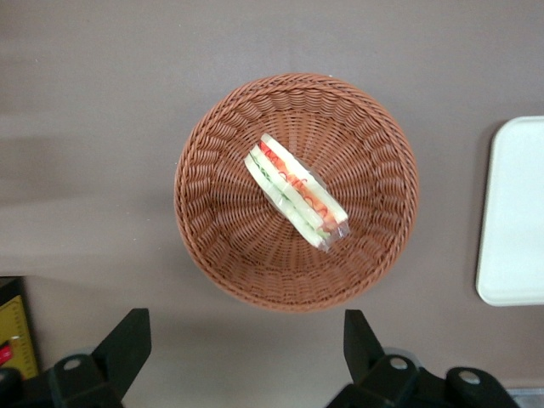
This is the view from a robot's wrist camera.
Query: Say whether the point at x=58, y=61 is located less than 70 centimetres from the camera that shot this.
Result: yes
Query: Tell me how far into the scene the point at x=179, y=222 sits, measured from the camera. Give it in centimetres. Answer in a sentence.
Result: It's about 40 centimetres away.
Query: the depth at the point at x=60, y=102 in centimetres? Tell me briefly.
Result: Close to 42 centimetres.
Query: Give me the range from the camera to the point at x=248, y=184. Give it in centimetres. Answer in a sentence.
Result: The point at x=248, y=184 sits about 43 centimetres away.
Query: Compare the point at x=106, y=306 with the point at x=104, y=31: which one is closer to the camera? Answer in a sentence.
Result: It looks like the point at x=104, y=31 is nearer.
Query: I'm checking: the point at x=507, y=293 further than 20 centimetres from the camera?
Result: yes
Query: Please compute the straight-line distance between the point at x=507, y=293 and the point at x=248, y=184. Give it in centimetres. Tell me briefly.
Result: Roughly 41 centimetres in a straight line.
